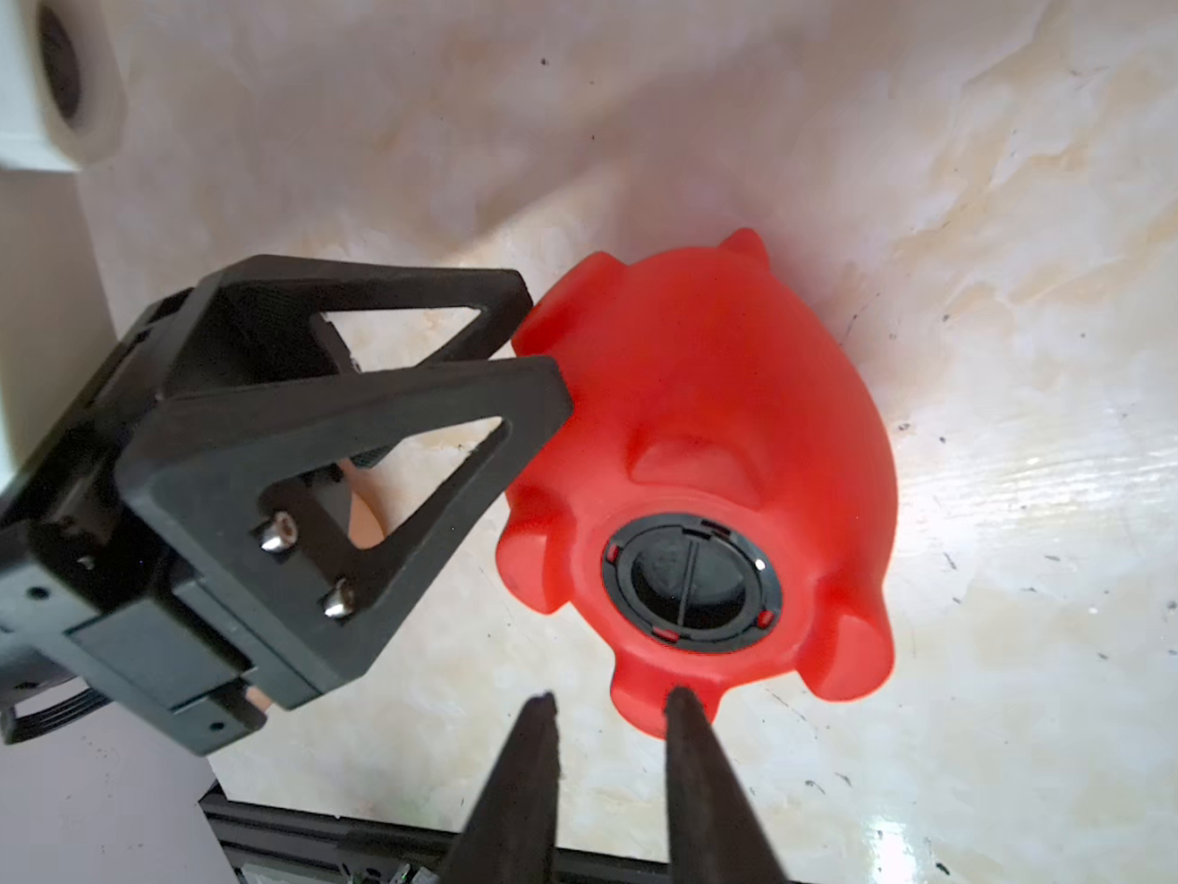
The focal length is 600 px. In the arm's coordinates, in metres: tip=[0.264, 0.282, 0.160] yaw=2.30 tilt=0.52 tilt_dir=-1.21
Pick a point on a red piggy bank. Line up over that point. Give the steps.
Red piggy bank: at (705, 509)
Going straight down, the gripper lands at: (721, 557)
Offset right in the image ≈ -0.003 m
Offset up in the image ≈ 0.013 m
Image right, in the arm's axes = (cos(yaw), sin(yaw)) = (cos(2.30), sin(2.30)) = (-0.666, 0.746)
Image up, in the arm's axes = (-sin(yaw), cos(yaw)) = (-0.746, -0.666)
Move = offset right * image right + offset up * image up = -0.003 * (-0.666, 0.746) + 0.013 * (-0.746, -0.666) = (-0.008, -0.011) m
New position = tip + move = (0.264, 0.282) + (-0.008, -0.011) = (0.256, 0.271) m
Length of the move = sqrt((-0.008)^2 + (-0.011)^2) = 0.014 m
Lined up before moving (within 0.02 m)? 0.014 < 0.02, so yes
